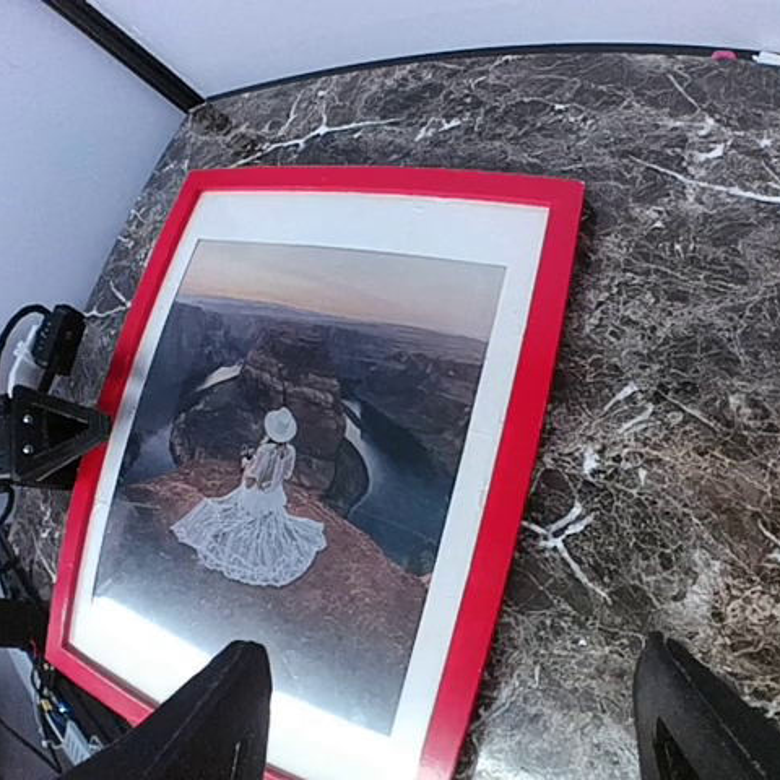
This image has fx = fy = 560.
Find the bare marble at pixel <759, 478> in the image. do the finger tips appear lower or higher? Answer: In the image, the finger tips appear lower than the bare marble at pixel <759, 478>.
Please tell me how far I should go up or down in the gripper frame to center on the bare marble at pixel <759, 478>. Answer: Go 0.065 metres down.
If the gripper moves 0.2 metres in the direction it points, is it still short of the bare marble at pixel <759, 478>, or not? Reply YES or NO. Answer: NO
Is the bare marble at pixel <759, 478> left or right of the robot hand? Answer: Should be right.
